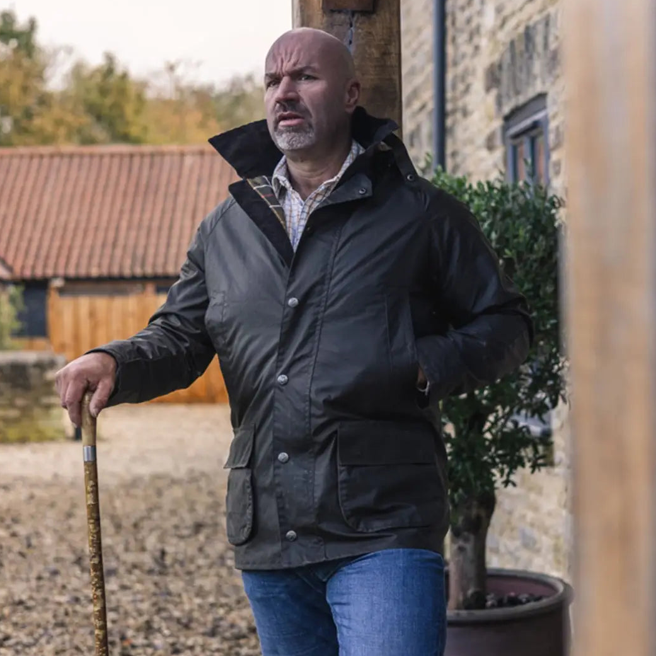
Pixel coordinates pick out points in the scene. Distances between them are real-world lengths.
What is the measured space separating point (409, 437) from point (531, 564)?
4080 millimetres

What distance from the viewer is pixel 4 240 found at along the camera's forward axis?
23540 millimetres

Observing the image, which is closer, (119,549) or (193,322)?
(193,322)

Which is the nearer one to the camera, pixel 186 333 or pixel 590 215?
pixel 590 215

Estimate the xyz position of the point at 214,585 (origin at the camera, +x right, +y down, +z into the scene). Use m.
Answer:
(-0.64, 1.46, 7.03)

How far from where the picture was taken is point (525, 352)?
279 centimetres

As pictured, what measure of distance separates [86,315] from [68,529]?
14.0 m

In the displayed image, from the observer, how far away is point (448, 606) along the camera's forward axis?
4.58 m

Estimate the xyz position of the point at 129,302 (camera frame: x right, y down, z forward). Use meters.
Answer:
(-3.63, -0.46, 22.61)

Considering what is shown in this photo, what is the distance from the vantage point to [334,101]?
2.74 meters

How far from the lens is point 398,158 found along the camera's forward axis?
2.76 meters

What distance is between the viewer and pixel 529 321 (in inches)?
111

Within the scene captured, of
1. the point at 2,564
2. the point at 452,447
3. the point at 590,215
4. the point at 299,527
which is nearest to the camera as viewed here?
the point at 590,215

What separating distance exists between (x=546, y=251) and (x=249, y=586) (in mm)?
2129

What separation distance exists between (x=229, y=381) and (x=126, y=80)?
3333 cm

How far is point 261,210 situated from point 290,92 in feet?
0.87

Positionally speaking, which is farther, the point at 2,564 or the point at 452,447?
the point at 2,564

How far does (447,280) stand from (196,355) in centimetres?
62

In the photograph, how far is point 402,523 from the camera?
2.55 meters

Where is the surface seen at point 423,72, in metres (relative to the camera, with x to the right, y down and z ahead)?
(0.69, -1.84, 8.89)

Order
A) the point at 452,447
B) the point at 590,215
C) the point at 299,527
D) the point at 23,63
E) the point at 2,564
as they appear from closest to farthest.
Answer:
the point at 590,215 < the point at 299,527 < the point at 452,447 < the point at 2,564 < the point at 23,63

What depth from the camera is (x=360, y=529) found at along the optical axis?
8.31 ft

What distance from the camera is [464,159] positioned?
784cm
